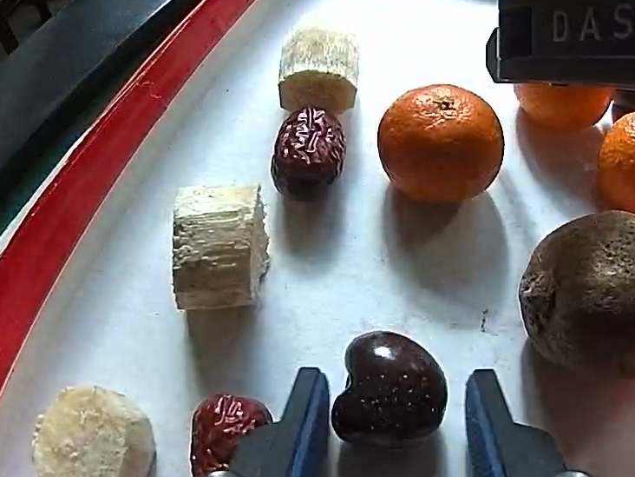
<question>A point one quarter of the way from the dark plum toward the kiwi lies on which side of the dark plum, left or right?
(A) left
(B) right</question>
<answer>B</answer>
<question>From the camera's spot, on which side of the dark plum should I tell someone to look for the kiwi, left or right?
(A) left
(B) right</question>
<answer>B</answer>
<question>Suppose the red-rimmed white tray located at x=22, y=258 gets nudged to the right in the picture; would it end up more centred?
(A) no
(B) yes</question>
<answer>B</answer>
